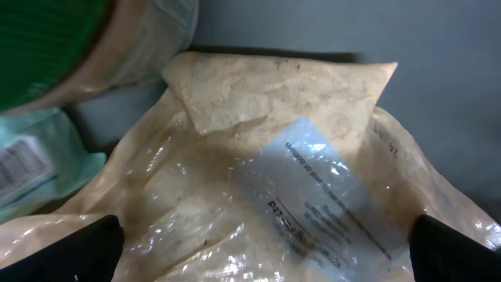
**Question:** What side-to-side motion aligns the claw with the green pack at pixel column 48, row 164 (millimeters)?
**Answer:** 71 millimeters to the left

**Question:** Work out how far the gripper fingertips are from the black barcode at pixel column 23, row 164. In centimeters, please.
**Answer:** 8.2 centimeters

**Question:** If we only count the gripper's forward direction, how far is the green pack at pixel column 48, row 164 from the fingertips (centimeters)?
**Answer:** 0.5 centimeters

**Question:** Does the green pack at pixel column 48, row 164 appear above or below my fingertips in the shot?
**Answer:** above

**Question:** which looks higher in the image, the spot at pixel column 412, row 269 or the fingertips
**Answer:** the fingertips

